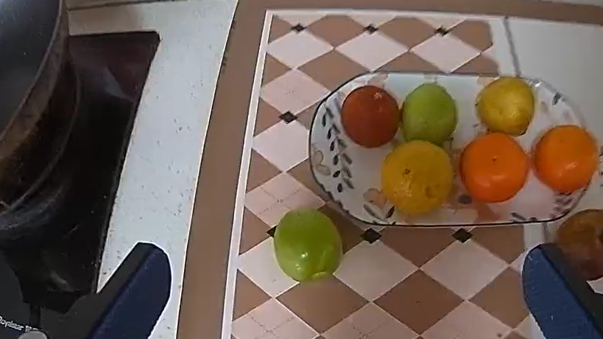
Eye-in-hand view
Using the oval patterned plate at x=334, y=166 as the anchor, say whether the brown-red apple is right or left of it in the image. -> right
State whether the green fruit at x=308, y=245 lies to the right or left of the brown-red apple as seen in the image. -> left
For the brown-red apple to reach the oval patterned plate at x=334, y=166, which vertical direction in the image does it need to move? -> up
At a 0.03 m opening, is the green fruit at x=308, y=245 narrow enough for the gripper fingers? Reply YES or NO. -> NO
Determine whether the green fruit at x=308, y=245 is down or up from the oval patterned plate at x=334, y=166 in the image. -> down
